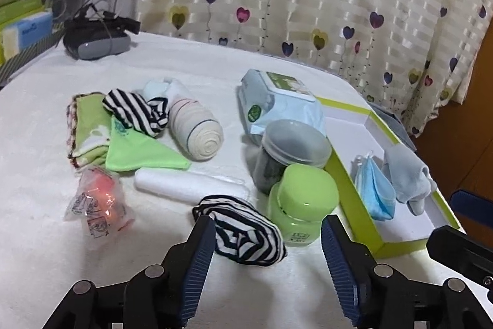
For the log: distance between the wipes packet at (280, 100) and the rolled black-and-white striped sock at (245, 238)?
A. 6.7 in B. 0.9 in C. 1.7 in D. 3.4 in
A
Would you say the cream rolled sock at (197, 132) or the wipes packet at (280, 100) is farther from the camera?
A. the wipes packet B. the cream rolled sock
A
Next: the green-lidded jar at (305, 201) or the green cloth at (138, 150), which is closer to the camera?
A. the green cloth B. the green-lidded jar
B
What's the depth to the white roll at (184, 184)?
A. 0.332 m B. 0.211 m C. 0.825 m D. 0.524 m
B
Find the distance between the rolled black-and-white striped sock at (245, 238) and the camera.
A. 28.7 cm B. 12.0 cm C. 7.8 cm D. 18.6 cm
D
